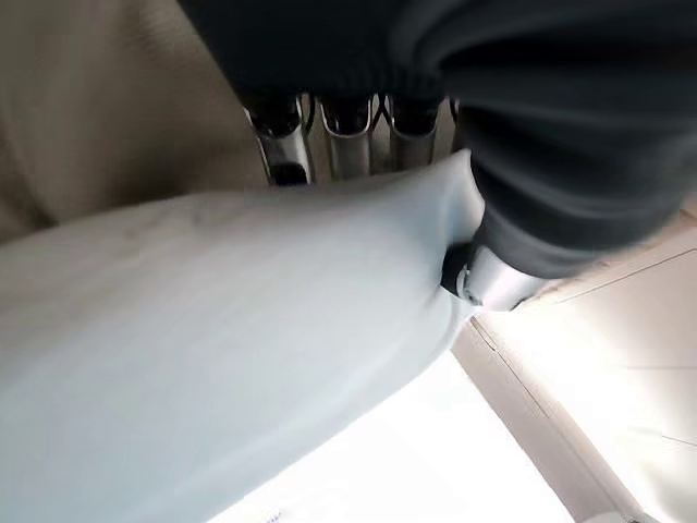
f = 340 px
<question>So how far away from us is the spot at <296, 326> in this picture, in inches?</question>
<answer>Somewhere near 5.1 in.</answer>
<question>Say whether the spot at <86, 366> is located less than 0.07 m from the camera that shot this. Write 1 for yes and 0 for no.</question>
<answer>0</answer>
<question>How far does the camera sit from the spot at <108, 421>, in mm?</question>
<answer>Looks like 109 mm.</answer>
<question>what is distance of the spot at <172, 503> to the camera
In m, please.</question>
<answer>Maybe 0.127 m.</answer>
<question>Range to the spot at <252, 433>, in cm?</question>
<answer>That's 13.1 cm.</answer>
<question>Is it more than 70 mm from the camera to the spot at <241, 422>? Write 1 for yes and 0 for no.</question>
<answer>1</answer>
